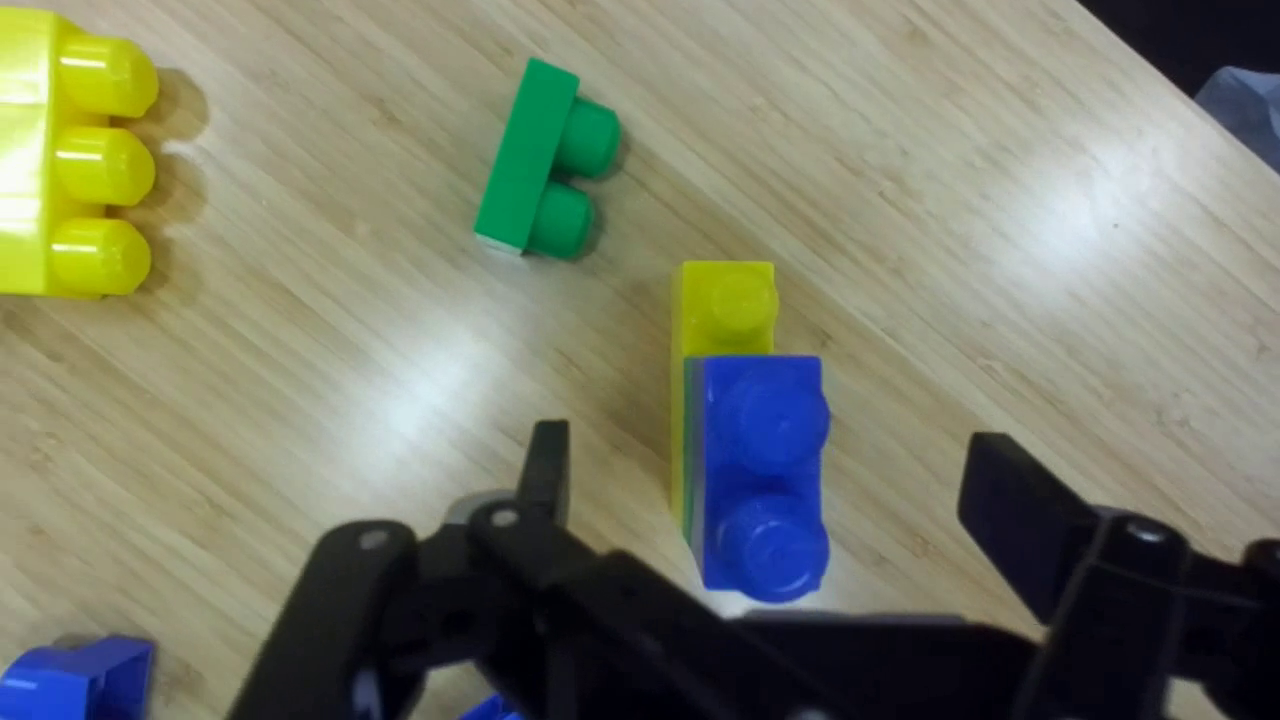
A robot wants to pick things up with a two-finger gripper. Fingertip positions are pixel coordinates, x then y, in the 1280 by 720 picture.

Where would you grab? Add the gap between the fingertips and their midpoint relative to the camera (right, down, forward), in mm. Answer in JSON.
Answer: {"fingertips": [[482, 151], [630, 203]], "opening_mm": 59, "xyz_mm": [-32, -71, 278]}

